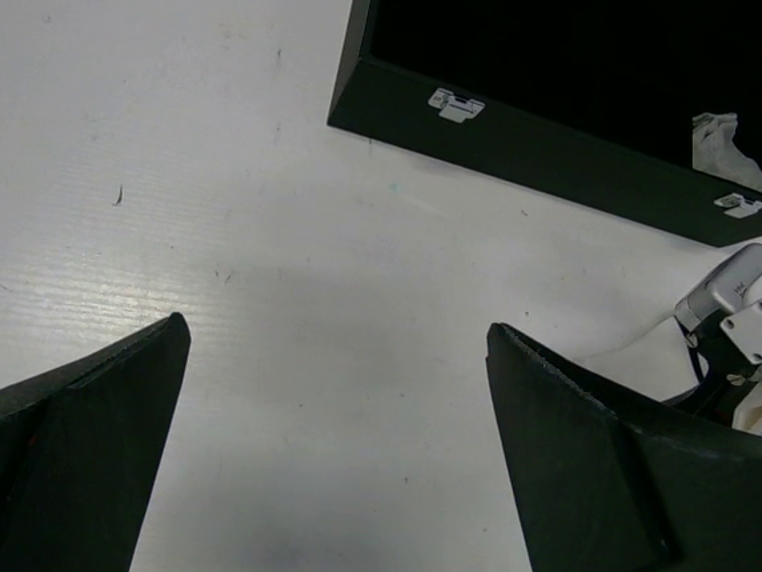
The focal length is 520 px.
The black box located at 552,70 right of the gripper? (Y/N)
Y

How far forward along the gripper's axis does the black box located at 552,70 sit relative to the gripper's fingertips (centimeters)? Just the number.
26.7

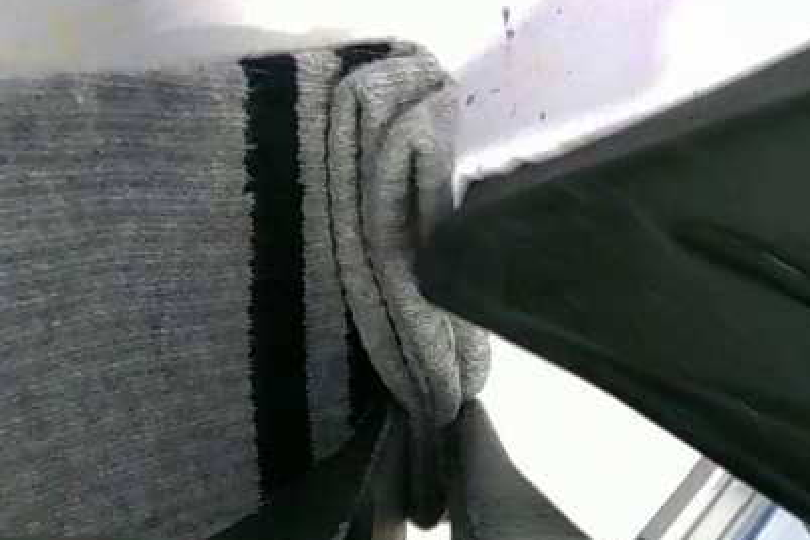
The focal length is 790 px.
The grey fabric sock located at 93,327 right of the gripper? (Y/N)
N

